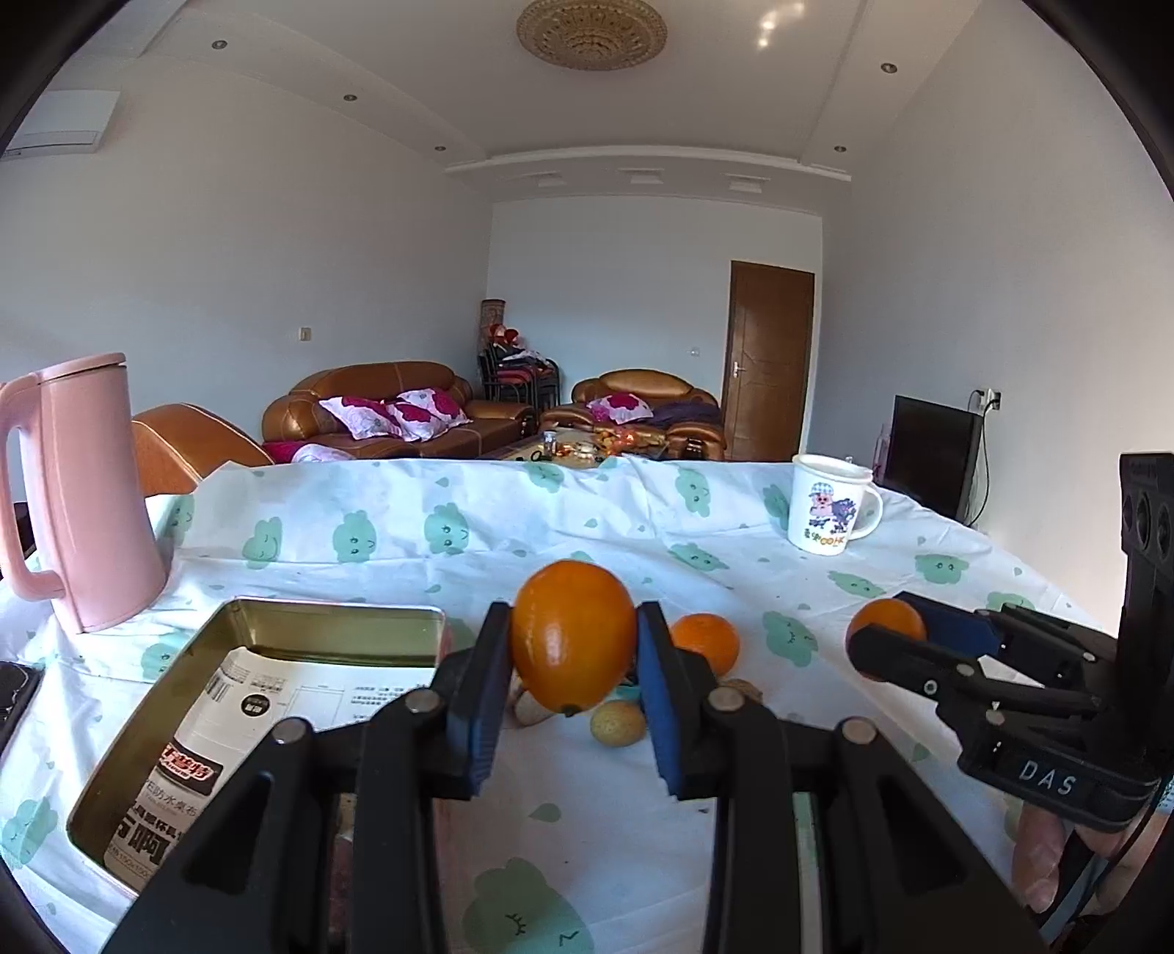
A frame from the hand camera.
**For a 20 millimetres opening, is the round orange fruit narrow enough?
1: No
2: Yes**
1: No

